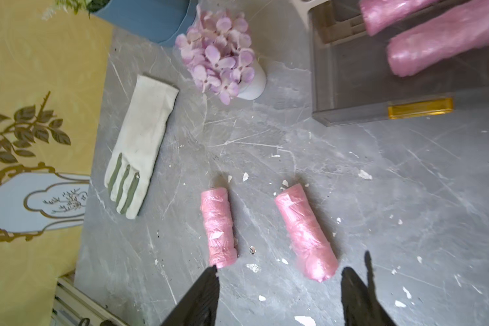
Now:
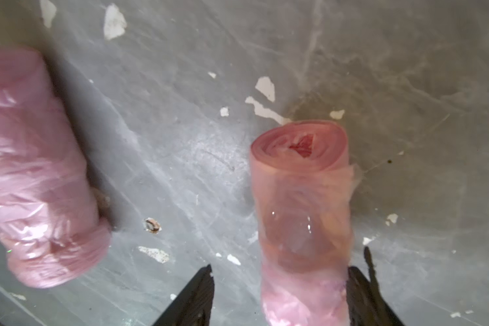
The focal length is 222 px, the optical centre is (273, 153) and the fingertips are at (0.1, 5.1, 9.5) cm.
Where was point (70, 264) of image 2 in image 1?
[226, 257]
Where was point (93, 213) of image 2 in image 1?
[233, 241]
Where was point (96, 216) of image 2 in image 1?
[234, 243]
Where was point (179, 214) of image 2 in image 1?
[262, 241]
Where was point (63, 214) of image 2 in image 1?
[226, 237]
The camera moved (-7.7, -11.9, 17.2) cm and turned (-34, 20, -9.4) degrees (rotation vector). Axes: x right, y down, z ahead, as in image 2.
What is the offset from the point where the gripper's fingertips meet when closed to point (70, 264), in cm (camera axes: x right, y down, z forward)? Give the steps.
Match in image 1: (226, 257)
Lens distortion: small, but non-square pixels can throw off triangulation
Depth by eye ~ 10.7 cm
Right of the camera ~ -9.9 cm
Down from the camera ~ 5.0 cm
From the fingertips = (right, down, depth) - fingertips = (-9.9, 5.0, 10.7) - (0.1, 5.1, 9.5) = (-10.0, -0.1, 1.2) cm
Is that point where the fingertips would close? no
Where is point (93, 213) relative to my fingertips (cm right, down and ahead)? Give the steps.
Match in image 1: (233, 241)
Lens distortion: small, but non-square pixels can throw off triangulation
Depth by eye ~ 11.5 cm
Right of the camera ~ -9.4 cm
Down from the camera ~ 2.9 cm
From the fingertips = (right, down, depth) - fingertips = (-9.4, 2.9, 11.5) - (0.1, 5.1, 9.5) = (-9.5, -2.2, 2.0) cm
Is that point where the fingertips would close? no
